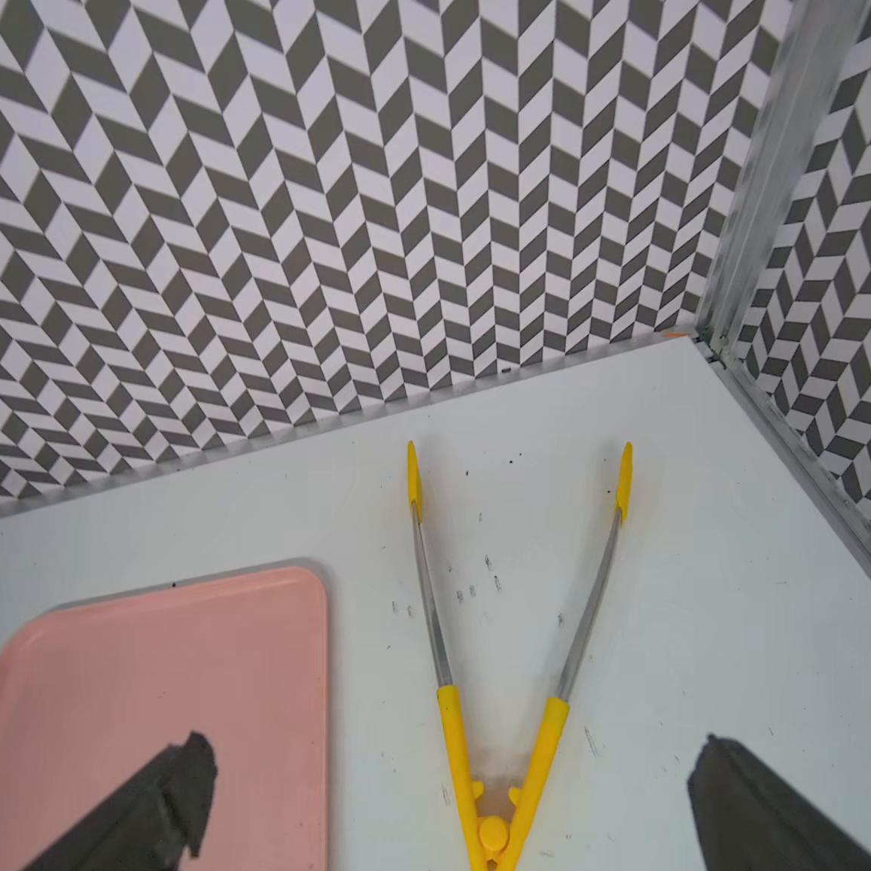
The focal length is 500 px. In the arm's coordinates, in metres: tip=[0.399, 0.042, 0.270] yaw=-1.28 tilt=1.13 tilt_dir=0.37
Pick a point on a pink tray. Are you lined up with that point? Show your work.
Pink tray: pixel (117, 675)
Going straight down, the gripper lands at: (481, 849)
Error right in the picture ≈ -0.276 m
Error up in the picture ≈ 0.102 m
Picture right, in the arm's axes = (cos(yaw), sin(yaw)) = (cos(-1.28), sin(-1.28)) = (0.287, -0.958)
Picture up, in the arm's axes = (-sin(yaw), cos(yaw)) = (0.958, 0.287)
Move = error right × picture right + error up × picture up = -0.276 × (0.287, -0.958) + 0.102 × (0.958, 0.287) = (0.019, 0.294) m
Goal = tip + move = (0.399, 0.042) + (0.019, 0.294) = (0.418, 0.336) m
Length of the move = √(0.019² + 0.294²) = 0.295 m
Lined up (within 0.02 m)? 0.295 ≥ 0.02, so no
